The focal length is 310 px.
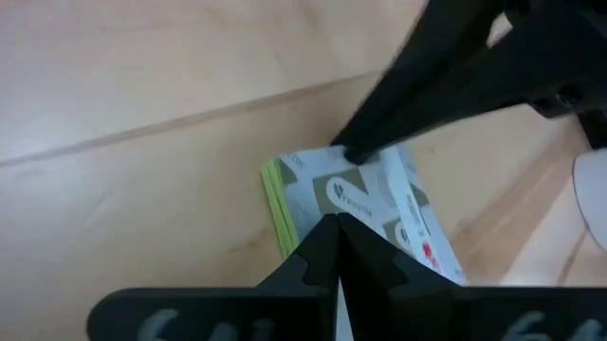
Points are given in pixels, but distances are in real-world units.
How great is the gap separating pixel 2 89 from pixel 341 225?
10.5cm

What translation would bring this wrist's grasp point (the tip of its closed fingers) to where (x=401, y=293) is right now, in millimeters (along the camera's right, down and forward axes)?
(7, 2, -56)

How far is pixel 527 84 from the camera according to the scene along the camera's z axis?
9.2 cm

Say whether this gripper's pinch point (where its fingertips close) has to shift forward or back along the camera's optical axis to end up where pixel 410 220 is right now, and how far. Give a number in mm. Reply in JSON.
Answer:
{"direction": "forward", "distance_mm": 54}

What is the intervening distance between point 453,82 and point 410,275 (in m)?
0.073

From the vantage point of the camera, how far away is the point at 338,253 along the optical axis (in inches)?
3.14

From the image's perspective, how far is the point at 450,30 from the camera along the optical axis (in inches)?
4.03

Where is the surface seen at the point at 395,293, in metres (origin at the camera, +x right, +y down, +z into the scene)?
(0.016, 0.021, 0.055)

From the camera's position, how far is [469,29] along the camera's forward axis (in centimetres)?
10.1

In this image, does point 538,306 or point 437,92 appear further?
point 437,92

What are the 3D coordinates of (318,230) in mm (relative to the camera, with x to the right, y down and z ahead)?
(3, 17, 89)

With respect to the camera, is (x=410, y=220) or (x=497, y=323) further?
(x=410, y=220)

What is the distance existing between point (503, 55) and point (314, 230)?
8.0cm

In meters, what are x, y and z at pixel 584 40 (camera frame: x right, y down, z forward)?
(0.075, -0.036, 0.083)

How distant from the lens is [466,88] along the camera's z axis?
0.335 feet

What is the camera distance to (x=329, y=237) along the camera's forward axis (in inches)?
3.30

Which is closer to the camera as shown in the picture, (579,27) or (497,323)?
(497,323)

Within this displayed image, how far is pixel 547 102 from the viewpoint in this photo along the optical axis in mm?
99

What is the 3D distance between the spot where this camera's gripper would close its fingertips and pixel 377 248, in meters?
0.035

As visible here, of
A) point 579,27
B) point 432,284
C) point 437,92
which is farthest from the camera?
point 437,92

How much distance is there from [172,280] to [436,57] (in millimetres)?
116

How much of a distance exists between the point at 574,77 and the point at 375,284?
82 millimetres

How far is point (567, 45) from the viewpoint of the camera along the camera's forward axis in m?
0.085

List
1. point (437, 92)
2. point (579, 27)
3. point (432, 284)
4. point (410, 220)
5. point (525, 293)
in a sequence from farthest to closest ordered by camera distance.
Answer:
point (410, 220), point (437, 92), point (579, 27), point (432, 284), point (525, 293)

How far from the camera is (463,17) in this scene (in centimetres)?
10.0

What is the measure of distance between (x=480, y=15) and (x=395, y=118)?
0.143ft

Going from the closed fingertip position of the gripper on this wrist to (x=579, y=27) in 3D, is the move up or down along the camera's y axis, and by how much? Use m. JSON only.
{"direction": "up", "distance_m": 0.059}
